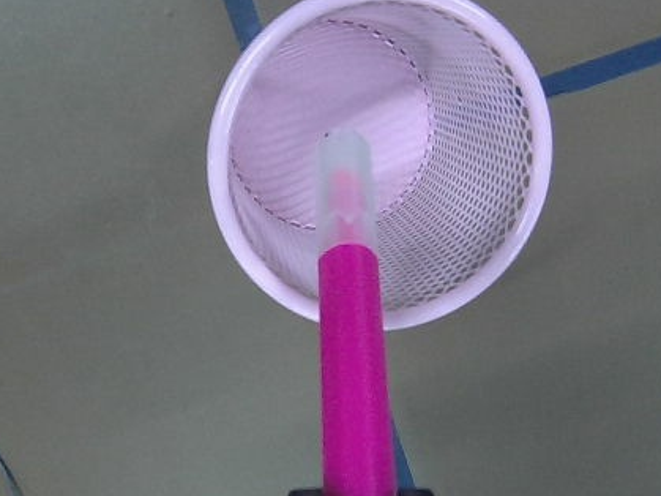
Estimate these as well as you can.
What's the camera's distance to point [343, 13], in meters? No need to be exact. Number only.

0.19

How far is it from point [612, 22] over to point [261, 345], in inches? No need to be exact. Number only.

7

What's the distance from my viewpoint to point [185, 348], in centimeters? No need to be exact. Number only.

30

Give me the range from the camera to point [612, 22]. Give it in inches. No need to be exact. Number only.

11

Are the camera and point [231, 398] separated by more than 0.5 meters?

No

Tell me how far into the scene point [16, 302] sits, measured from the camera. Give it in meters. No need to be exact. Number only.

0.28

